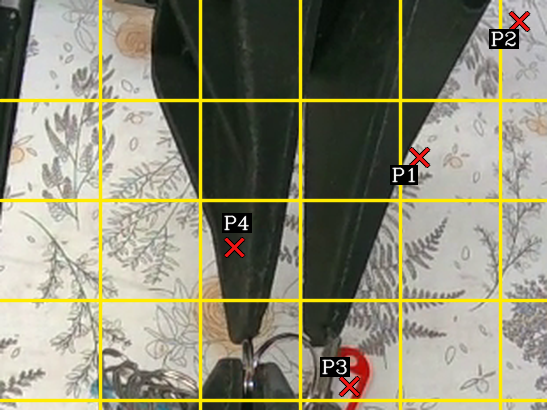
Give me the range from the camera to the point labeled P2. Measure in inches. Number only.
18.4
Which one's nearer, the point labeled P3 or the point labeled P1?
point labeled P3
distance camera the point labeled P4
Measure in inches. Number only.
5.6
